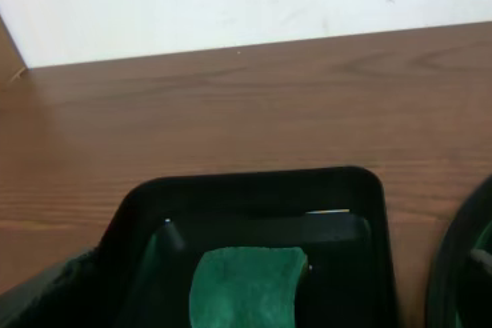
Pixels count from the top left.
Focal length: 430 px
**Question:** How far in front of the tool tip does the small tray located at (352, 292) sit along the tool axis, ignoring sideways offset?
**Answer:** around 12.3 centimetres

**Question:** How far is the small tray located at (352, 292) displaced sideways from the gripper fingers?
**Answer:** right: 4.5 centimetres

